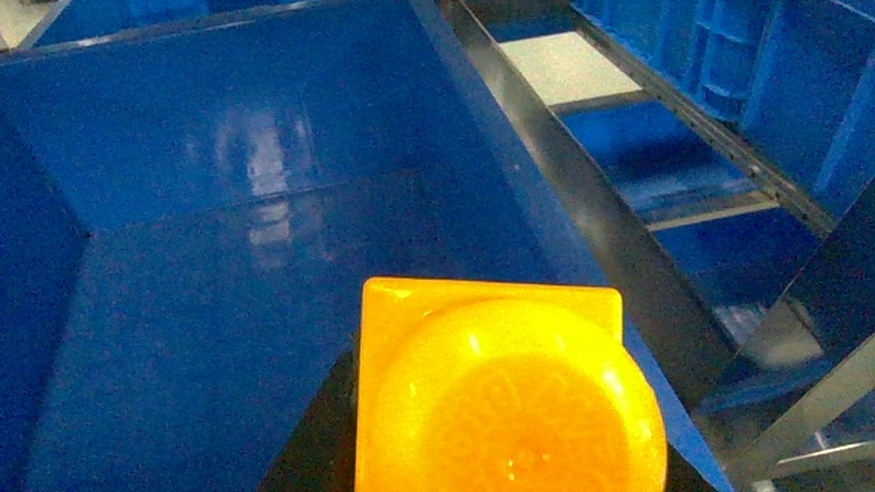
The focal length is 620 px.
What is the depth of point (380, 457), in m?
0.066
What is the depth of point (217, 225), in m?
0.541
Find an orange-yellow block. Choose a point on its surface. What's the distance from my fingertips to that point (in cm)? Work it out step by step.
Where the fingertips would meet: at (451, 377), depth ~ 10.0 cm
Orange-yellow block: at (509, 446), depth ~ 6.1 cm
Ahead = object depth - fingertip depth = 6.1 - 10.0 = -3.9 cm
Right of the fingertips ~ 0.2 cm
Down from the fingertips ~ -0.2 cm
Total distance = sqrt(ahead**2 + right**2 + down**2) = sqrt((-3.9)**2 + 0.2**2 + (-0.2)**2) = 3.9 cm
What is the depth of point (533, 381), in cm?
6.2
